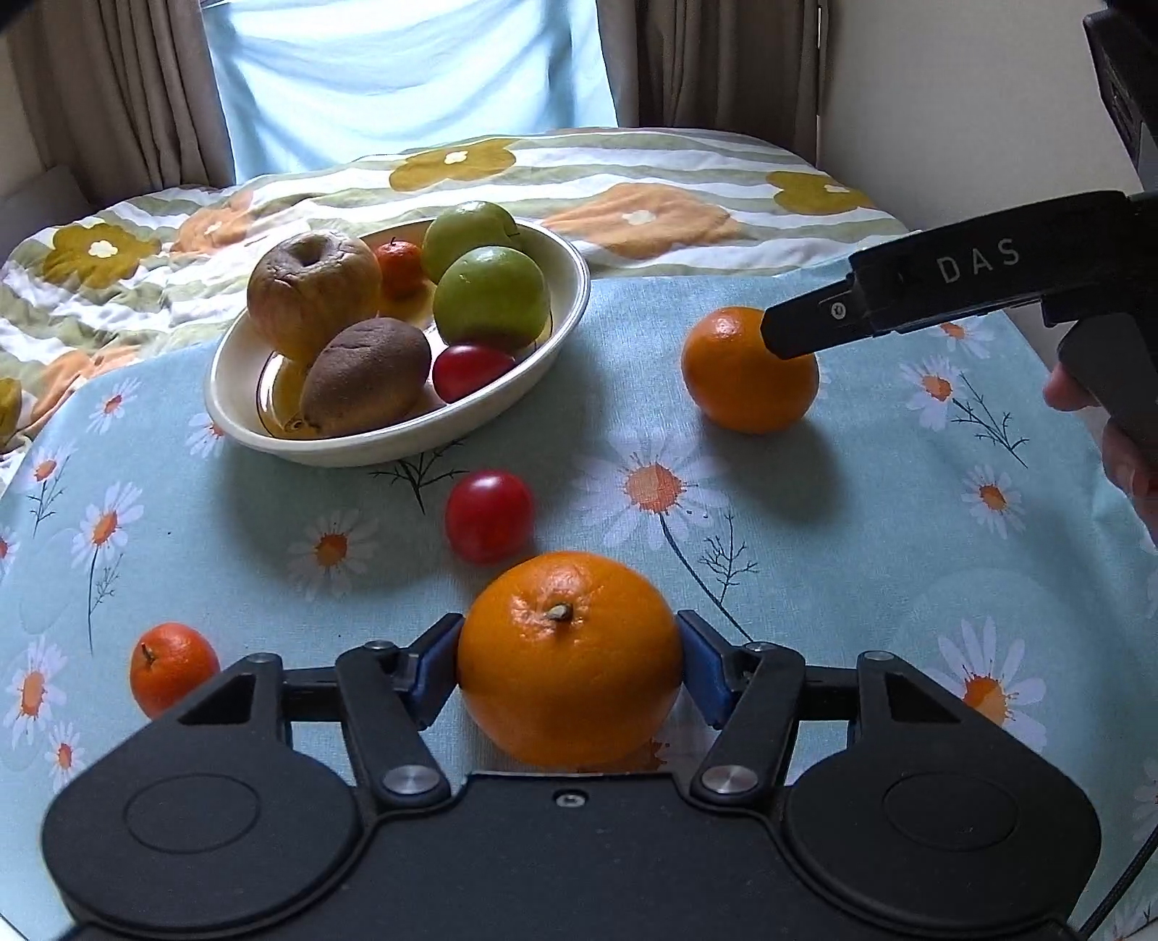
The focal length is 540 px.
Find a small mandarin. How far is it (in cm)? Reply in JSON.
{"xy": [173, 665], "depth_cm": 14.1}
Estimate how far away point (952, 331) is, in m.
0.267
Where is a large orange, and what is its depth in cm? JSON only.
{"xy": [569, 659], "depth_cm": 11.3}
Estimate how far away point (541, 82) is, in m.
1.152
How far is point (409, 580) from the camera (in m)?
0.189
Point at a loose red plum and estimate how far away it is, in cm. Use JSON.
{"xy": [488, 514], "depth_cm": 17.7}
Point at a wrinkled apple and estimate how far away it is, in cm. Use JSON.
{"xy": [312, 292], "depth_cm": 21.6}
